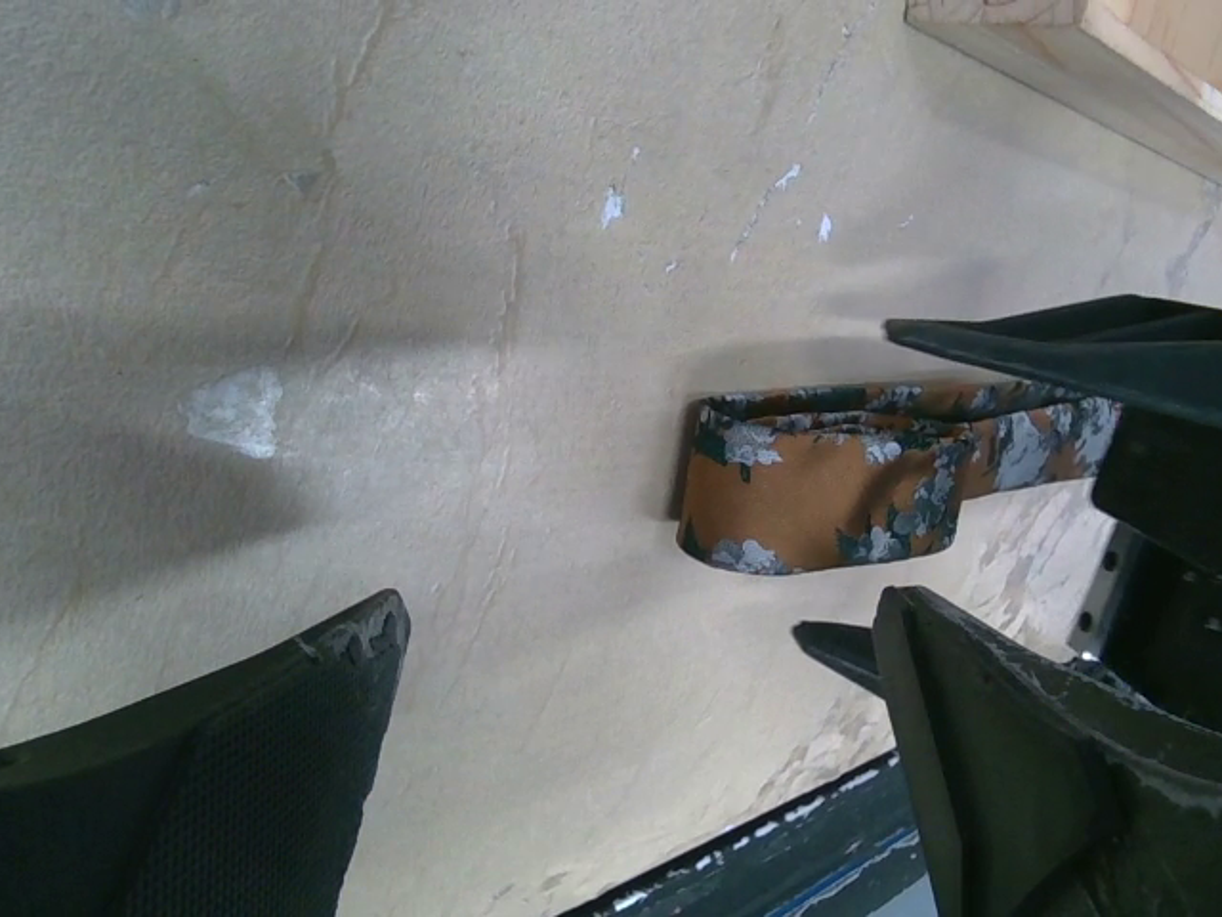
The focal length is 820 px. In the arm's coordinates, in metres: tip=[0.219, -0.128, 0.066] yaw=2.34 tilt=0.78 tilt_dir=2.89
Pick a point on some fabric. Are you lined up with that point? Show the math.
Fabric: at (837, 469)
Where the gripper would land, going straight down: (501, 488)
Gap right in the picture ≈ 0.071 m
Gap up in the picture ≈ -0.002 m
Picture right, in the arm's axes = (cos(yaw), sin(yaw)) = (cos(2.34), sin(2.34)) = (-0.696, 0.718)
Picture up, in the arm's axes = (-sin(yaw), cos(yaw)) = (-0.718, -0.696)
Move = gap right × picture right + gap up × picture up = 0.071 × (-0.696, 0.718) + (-0.002) × (-0.718, -0.696) = (-0.048, 0.052) m
Goal = tip + move = (0.219, -0.128) + (-0.048, 0.052) = (0.171, -0.076) m
Distance to move = √((-0.048)² + 0.052²) = 0.071 m
Lined up (within 0.02 m)? 0.071 ≥ 0.02, so no
